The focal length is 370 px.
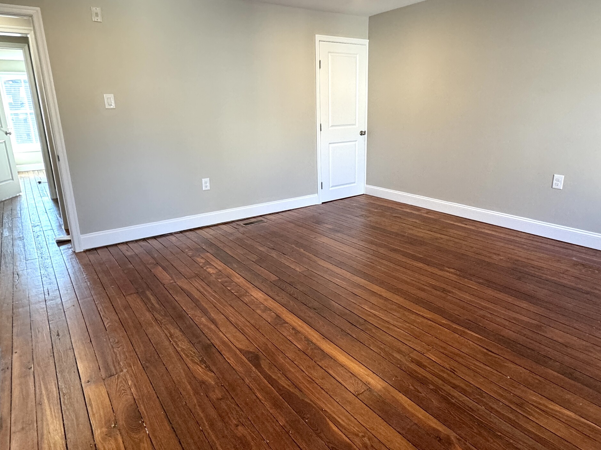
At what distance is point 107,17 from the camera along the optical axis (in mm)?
3394

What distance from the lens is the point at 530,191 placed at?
3.74 meters

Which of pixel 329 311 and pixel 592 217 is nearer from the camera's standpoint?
pixel 329 311

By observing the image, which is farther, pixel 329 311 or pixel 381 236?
pixel 381 236

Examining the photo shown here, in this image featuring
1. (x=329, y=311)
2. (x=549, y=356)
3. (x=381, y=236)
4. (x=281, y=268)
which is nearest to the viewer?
(x=549, y=356)

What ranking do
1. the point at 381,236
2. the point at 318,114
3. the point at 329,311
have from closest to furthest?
the point at 329,311, the point at 381,236, the point at 318,114

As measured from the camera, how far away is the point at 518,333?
7.16 feet

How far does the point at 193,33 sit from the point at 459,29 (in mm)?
2833

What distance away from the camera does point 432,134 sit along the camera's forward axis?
15.0ft

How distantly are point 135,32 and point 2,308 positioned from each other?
261 cm

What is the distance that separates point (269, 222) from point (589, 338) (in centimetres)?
318

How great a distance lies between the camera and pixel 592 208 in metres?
3.32

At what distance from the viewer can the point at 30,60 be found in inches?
164

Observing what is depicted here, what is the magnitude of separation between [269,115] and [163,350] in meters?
3.16

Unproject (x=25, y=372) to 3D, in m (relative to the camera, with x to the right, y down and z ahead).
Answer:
(-1.43, 0.77, 1.98)

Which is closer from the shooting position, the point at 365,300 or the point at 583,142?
the point at 365,300

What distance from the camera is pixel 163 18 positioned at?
3.64 meters

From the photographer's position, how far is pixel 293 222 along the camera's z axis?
4.43 meters

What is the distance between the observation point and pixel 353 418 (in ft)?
5.33

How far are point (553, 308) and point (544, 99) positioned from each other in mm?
2119

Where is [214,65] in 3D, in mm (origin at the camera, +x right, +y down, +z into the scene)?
(-920, -1707, 4004)

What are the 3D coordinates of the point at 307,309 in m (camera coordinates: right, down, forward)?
(0.05, 0.57, 2.52)

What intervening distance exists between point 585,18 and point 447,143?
65.1 inches
